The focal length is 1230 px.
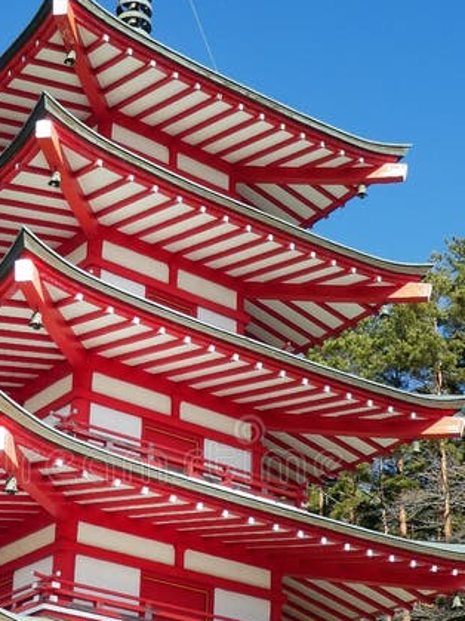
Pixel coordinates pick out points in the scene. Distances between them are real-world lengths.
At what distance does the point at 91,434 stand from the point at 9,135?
657cm

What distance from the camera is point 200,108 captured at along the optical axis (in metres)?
21.7

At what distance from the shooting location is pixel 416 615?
37.5 meters

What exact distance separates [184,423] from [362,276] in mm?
4221

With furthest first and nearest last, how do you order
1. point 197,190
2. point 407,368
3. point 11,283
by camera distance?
point 407,368 > point 197,190 > point 11,283

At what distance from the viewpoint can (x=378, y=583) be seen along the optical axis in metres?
20.0

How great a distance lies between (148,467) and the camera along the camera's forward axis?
16626 mm

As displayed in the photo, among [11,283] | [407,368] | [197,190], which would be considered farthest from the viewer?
[407,368]

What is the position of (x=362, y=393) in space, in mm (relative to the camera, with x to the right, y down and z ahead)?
(2100, 1349, 20011)

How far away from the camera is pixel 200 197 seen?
64.3 feet

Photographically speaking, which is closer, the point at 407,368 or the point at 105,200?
the point at 105,200

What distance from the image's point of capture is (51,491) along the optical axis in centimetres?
1678

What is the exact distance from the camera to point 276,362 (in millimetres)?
19182

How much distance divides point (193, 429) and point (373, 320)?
29631 mm

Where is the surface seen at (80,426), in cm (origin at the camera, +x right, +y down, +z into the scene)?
(-225, 171, 1808)

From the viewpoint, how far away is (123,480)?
16.3 meters

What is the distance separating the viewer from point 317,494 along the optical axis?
127 ft

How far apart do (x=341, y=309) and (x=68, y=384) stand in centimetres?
626

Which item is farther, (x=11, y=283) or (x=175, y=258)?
(x=175, y=258)

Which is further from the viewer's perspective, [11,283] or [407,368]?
[407,368]

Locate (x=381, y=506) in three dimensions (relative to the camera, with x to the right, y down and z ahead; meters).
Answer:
(4.99, 6.53, 40.92)

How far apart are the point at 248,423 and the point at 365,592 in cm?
352

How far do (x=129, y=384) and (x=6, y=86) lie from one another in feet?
18.2
